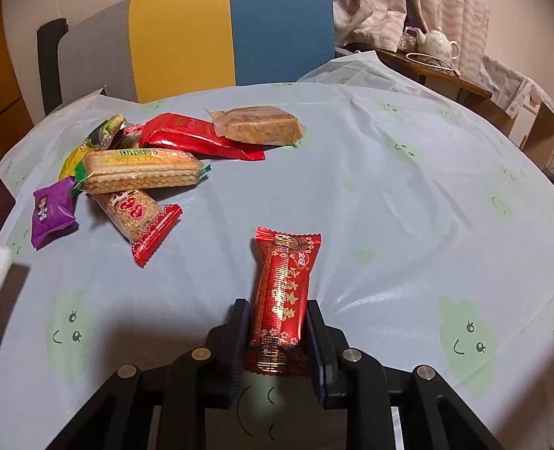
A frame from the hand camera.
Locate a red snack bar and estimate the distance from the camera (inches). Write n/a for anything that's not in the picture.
(x=283, y=296), 4.3 inches
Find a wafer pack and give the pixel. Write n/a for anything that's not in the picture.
(x=142, y=168)
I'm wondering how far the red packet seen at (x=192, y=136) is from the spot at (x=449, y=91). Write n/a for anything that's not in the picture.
About 44.4 inches.
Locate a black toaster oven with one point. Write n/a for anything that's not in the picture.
n/a
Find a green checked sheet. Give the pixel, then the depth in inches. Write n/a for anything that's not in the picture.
n/a
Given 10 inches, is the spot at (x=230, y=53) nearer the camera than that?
No.
